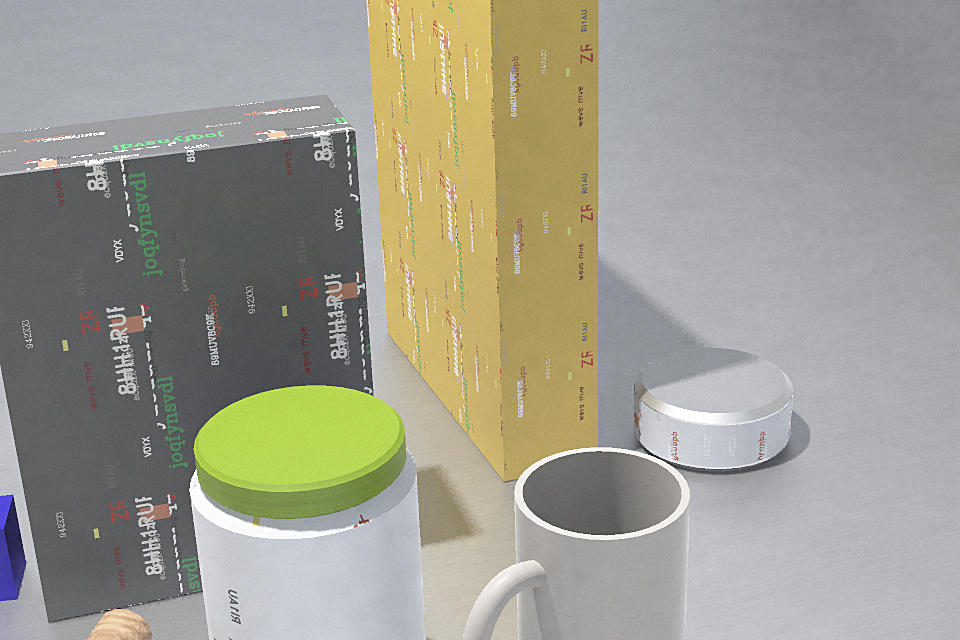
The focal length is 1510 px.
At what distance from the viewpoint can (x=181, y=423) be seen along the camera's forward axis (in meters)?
0.674

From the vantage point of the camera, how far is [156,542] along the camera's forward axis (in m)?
0.694

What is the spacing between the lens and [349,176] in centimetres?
65.2

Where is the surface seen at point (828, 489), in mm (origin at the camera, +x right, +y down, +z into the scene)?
(179, 87, 777)

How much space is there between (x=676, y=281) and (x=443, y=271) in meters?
0.248

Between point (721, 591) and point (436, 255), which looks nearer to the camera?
point (721, 591)

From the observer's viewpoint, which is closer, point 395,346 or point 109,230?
point 109,230

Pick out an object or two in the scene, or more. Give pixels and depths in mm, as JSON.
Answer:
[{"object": "jar", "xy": [308, 519], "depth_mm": 558}, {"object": "can", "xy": [712, 409], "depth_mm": 785}]

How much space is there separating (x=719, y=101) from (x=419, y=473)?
2.282 feet

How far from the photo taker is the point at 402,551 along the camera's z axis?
58.4 cm

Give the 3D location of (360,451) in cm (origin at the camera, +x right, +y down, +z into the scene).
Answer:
(-4.5, 5.0, 57.2)

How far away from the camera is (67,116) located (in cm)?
141.0

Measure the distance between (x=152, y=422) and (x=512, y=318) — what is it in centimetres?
18.9

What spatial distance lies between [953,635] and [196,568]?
1.130 feet

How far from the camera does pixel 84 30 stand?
1707 millimetres

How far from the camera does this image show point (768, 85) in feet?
4.687

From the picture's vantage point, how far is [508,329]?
757 millimetres

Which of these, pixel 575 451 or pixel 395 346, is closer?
pixel 575 451
